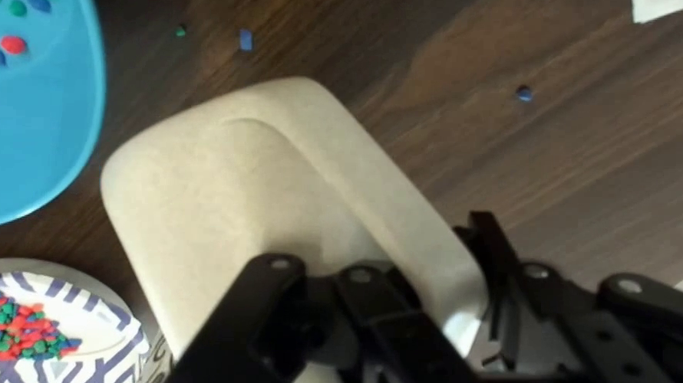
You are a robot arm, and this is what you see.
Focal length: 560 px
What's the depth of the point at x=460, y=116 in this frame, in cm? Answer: Around 25.4 centimeters.
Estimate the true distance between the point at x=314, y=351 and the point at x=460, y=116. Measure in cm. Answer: About 17.7 centimeters.
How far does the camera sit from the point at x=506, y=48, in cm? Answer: 23.0 centimeters or so.
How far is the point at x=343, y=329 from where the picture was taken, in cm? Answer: Around 10.8 centimeters.
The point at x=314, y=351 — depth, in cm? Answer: The camera is 9.9 centimeters from the point at x=314, y=351.
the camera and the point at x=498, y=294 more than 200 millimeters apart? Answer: no
